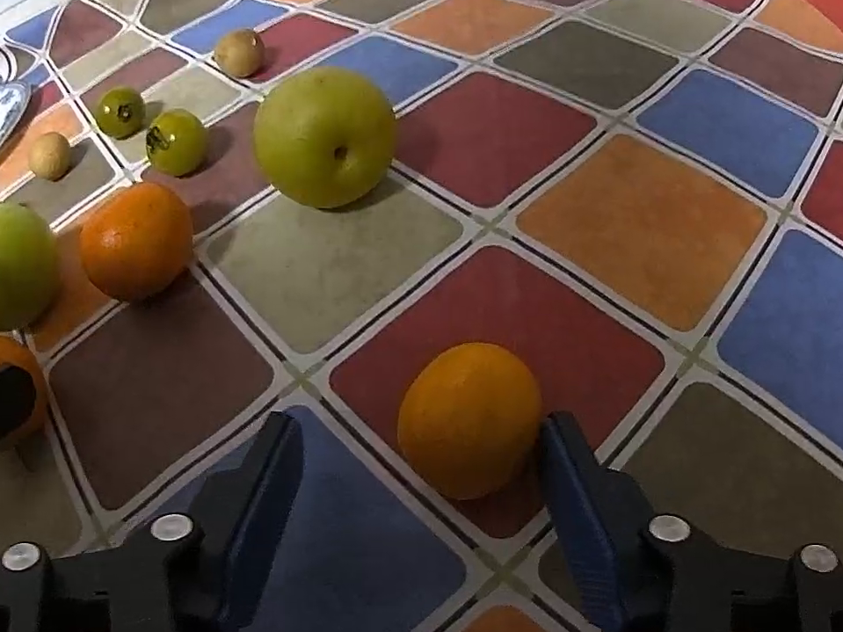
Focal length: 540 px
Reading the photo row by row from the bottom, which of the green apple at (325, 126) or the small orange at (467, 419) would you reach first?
The small orange.
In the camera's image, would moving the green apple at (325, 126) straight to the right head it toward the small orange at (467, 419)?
Yes.
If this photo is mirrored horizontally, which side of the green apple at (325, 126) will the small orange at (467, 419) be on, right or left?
Left.
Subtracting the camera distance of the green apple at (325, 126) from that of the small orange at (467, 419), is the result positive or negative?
Negative.
